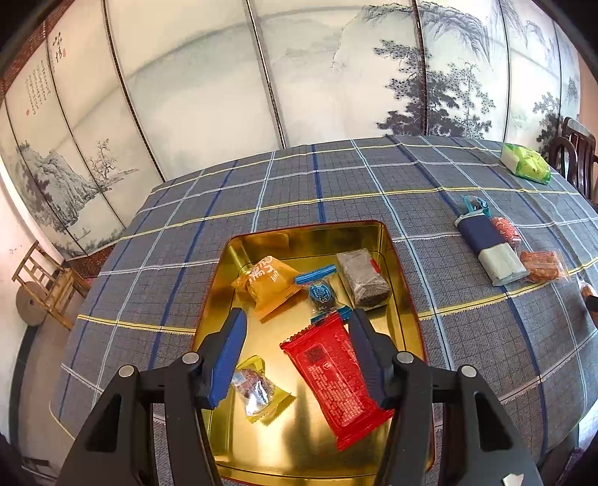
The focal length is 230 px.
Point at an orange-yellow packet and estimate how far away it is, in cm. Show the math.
Position in the image: (269, 284)
Endpoints: (253, 264), (283, 303)
Span in the image = √((283 - 253)² + (303 - 264)²) = 49 px
Actual span ≈ 5.1 cm
Depth = focal length · actual span / span in the image = 230 · 5.1 / 49 = 23.9 cm
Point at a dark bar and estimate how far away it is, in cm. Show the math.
Position in the image: (364, 279)
Endpoints: (344, 286), (377, 271)
Span in the image = √((377 - 344)² + (286 - 271)²) = 36 px
Actual span ≈ 3.5 cm
Depth = focal length · actual span / span in the image = 230 · 3.5 / 36 = 22.4 cm
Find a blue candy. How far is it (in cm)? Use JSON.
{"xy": [321, 294], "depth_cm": 21.3}
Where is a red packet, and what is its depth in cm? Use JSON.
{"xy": [336, 378], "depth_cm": 16.4}
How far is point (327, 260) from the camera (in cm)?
27.0
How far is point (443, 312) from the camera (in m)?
0.194
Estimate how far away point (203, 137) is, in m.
0.671
